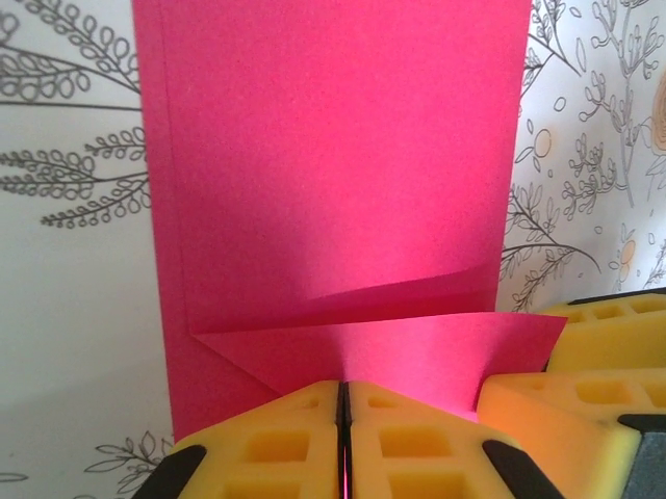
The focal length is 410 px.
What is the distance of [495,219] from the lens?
0.12 meters

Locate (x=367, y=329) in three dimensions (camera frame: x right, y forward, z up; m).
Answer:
(0.007, 0.097, -0.019)

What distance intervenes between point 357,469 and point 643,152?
183 mm

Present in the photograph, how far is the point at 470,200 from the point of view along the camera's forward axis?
113 millimetres

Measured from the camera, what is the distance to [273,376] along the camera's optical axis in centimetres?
8.8

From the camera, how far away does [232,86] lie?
0.07 meters

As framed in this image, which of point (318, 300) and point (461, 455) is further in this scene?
point (318, 300)

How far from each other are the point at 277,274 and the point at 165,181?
29 millimetres

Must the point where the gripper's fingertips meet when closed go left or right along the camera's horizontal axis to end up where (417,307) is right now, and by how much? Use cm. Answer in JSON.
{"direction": "right", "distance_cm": 2.0}

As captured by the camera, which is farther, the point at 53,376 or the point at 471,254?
the point at 471,254

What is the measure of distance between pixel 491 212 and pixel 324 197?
5.9 centimetres

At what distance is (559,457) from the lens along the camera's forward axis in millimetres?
90

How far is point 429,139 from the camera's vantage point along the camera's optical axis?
9.9 cm

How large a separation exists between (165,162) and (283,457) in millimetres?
56

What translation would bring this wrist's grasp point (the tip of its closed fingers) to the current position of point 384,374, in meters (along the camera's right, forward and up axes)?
(0.010, 0.009, 0.003)

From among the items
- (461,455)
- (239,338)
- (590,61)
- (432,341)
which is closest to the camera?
(461,455)

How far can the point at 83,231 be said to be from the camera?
64 mm

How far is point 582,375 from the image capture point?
0.10 m

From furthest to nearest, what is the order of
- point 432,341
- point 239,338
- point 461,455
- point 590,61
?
point 590,61
point 432,341
point 239,338
point 461,455

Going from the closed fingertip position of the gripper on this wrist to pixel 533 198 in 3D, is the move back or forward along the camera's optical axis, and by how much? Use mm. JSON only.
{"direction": "forward", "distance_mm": 37}

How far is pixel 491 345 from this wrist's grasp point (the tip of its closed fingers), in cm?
4.5

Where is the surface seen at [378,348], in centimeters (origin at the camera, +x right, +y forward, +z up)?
(1.0, 10.0, -2.4)

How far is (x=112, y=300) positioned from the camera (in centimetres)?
6.9

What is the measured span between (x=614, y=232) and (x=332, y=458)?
167mm

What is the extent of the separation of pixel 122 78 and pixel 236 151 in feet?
0.07

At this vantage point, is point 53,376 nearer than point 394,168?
Yes

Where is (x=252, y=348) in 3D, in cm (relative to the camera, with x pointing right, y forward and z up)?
(-1.8, 8.4, -2.1)
